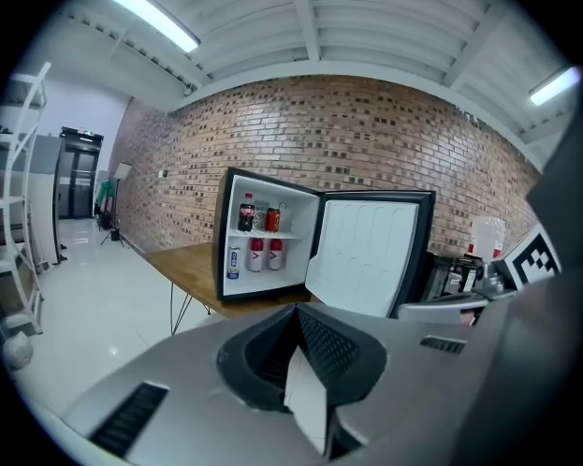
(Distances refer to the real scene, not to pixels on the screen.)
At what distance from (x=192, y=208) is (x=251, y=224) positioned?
3.986 ft

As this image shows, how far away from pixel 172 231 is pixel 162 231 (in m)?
0.286

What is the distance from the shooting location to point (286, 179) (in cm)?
106.7

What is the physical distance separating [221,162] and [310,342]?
5.018ft

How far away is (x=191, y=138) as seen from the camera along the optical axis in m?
1.294

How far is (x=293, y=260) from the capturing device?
0.758 meters

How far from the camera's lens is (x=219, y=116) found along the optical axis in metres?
1.169

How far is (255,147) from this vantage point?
3.624 feet

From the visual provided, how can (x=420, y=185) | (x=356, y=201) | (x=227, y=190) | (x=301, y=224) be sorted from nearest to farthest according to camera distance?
(x=227, y=190)
(x=356, y=201)
(x=301, y=224)
(x=420, y=185)

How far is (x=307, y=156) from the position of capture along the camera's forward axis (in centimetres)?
100.7

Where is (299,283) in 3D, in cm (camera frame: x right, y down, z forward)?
(4.0, 24.6, 66.0)

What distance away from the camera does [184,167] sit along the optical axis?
1.349 m

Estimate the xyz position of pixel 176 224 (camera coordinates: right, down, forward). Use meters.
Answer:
(-1.416, -0.097, 1.460)

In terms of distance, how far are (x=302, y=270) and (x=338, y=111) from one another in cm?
123.6

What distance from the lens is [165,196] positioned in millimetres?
1491

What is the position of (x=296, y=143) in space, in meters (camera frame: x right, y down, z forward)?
(0.037, -0.719, 1.015)

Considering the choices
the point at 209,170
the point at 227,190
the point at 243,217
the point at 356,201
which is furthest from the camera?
the point at 209,170

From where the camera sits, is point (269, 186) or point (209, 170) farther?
point (209, 170)

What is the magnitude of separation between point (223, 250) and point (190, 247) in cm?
78.3

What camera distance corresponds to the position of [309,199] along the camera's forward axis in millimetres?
654

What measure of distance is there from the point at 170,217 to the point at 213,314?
129.9 centimetres

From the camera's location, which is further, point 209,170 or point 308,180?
point 209,170
